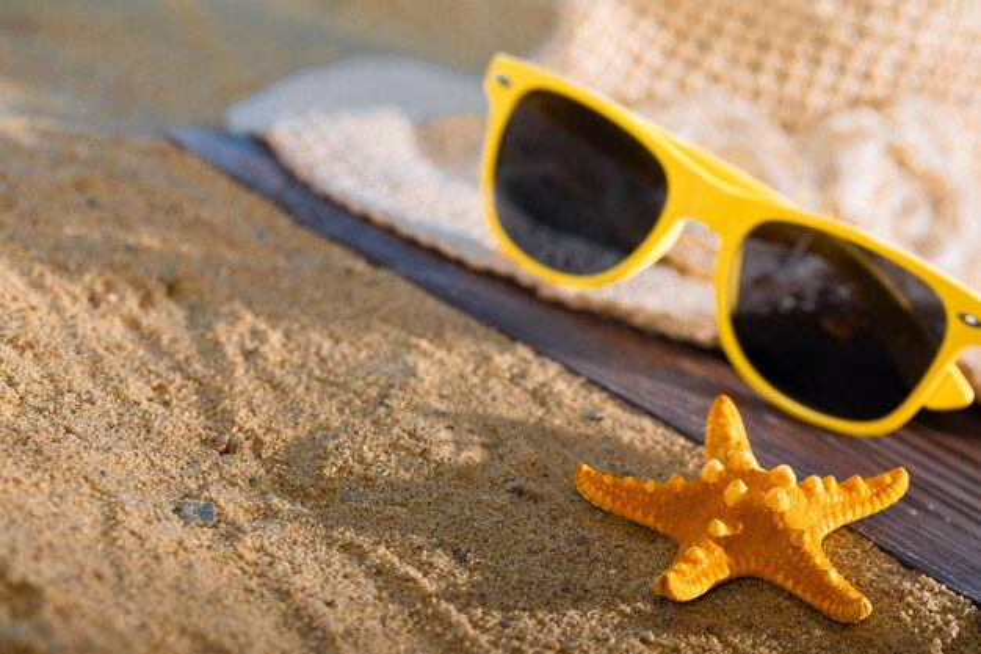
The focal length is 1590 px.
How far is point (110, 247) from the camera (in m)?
0.431
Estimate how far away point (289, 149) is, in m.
0.526
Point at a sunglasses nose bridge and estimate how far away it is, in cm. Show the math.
Position in the image: (720, 209)
Edges: (691, 199), (748, 218)
Size in the image = sqrt((748 - 691)^2 + (218 - 199)^2) = 60 px
Actual size: about 1.6 cm
Depth = focal length * actual size / size in the image = 1590 * 1.6 / 60 = 42.4 cm
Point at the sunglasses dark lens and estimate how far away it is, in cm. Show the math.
Position in the image: (834, 322)
Edges: (742, 262), (922, 378)
Size in the image = sqrt((922 - 742)^2 + (378 - 262)^2) = 214 px
Actual size: about 5.7 cm
Depth = focal length * actual size / size in the image = 1590 * 5.7 / 214 = 42.4 cm
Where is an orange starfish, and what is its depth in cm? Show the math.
Position in the image: (746, 518)
Edges: (577, 486), (897, 499)
Size in the image = sqrt((897 - 577)^2 + (499 - 486)^2) = 320 px
Actual size: about 6.8 cm
Depth = focal length * actual size / size in the image = 1590 * 6.8 / 320 = 33.8 cm
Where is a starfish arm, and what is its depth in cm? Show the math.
Position in the image: (814, 584)
Edges: (757, 562), (870, 612)
Size in the image = sqrt((870 - 757)^2 + (612 - 562)^2) = 124 px
Actual size: about 2.6 cm
Depth = focal length * actual size / size in the image = 1590 * 2.6 / 124 = 33.3 cm
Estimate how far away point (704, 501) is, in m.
0.341
